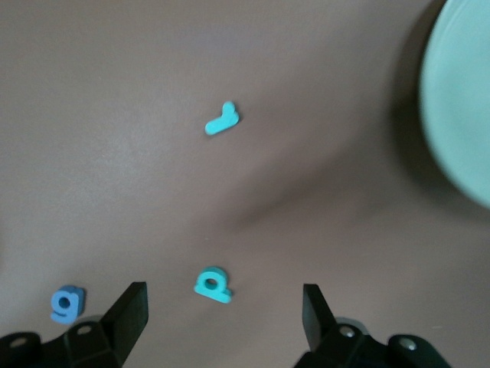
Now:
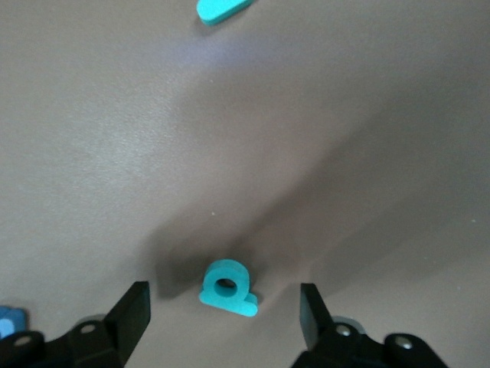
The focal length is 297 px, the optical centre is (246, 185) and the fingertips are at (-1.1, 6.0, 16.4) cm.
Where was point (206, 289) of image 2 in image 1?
[198, 284]
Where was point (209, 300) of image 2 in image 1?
[200, 291]
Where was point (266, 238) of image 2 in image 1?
[237, 255]
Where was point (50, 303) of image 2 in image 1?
[100, 286]
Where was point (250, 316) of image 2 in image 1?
[226, 303]
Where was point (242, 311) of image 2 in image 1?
[221, 299]
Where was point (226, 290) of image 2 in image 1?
[211, 286]
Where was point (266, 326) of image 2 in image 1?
[236, 310]
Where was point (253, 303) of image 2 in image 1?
[228, 295]
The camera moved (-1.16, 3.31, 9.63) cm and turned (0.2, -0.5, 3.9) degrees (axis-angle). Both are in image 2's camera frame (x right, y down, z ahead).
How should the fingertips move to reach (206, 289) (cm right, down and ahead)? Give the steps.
Match in image 1: (198, 284)
Lens distortion: small
Corrected for the turn = (198, 284) rotated by (-0.2, 0.5, -3.9) degrees = (207, 288)
Shift in x = 207 - 206 = 1 px, too small to triangulate
Estimated depth ≈ 15.0 cm
Right of the camera = (x - centre x) × depth / focal length = (206 - 246) × 15.0 / 297 = -2.0 cm
Down from the camera = (y - centre y) × depth / focal length = (289 - 185) × 15.0 / 297 = 5.3 cm
From the fingertips = (right, down, depth) - fingertips = (-2.0, 5.3, 15.0) - (-1.1, 6.0, 16.4) = (-0.9, -0.7, -1.4) cm
Between the fingers? yes
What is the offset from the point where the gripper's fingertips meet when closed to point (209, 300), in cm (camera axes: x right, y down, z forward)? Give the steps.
Match in image 1: (200, 291)
Lens distortion: small
Corrected for the turn = (200, 291) rotated by (-0.2, 0.5, -3.9) degrees = (210, 295)
Shift in y = 295 - 300 = -5 px, too small to triangulate
Estimated depth ≈ 15.1 cm
Right of the camera = (x - centre x) × depth / focal length = (209 - 246) × 15.1 / 297 = -1.9 cm
Down from the camera = (y - centre y) × depth / focal length = (300 - 185) × 15.1 / 297 = 5.8 cm
From the fingertips = (right, down, depth) - fingertips = (-1.9, 5.8, 15.1) - (-1.1, 6.0, 16.4) = (-0.8, -0.2, -1.3) cm
Between the fingers? yes
